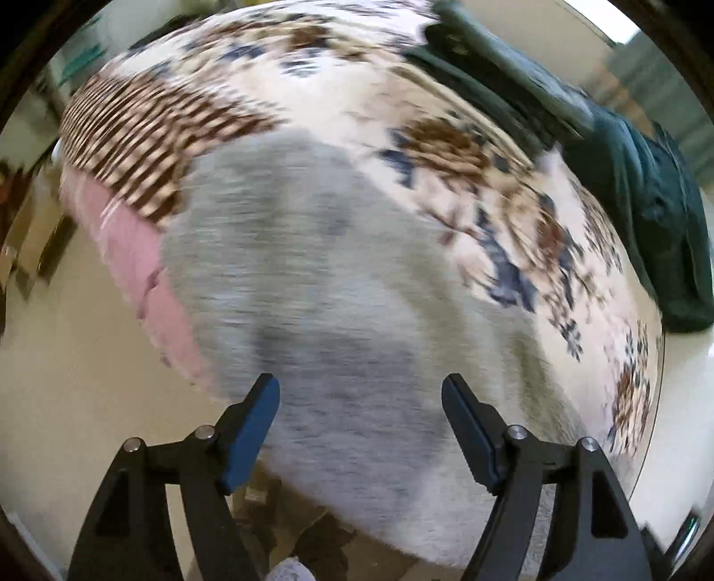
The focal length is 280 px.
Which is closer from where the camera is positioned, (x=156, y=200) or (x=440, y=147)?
(x=156, y=200)

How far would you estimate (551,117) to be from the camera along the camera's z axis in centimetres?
28.0

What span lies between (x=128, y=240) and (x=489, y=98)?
0.571 metres

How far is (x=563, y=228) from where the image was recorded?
0.389 m

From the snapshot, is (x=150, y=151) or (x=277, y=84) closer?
(x=150, y=151)

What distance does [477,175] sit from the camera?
352mm

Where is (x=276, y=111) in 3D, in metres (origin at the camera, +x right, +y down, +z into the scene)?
(-0.106, -0.265, 0.292)

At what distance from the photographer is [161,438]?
538mm

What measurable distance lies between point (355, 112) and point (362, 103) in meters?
0.030

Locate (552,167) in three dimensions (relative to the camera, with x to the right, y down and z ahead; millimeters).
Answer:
(447, -316, 441)

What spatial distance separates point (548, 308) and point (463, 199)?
0.667ft

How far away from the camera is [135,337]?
0.587m

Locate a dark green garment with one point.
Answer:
(642, 191)

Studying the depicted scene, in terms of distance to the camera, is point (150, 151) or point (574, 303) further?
point (574, 303)

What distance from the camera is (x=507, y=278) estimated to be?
322mm

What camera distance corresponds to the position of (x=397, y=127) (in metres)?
0.334

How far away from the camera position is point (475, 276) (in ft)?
1.006

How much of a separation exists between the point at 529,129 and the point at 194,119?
20.95 inches
